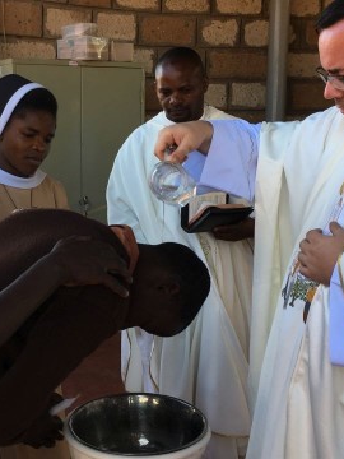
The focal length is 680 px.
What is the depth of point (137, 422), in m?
1.758
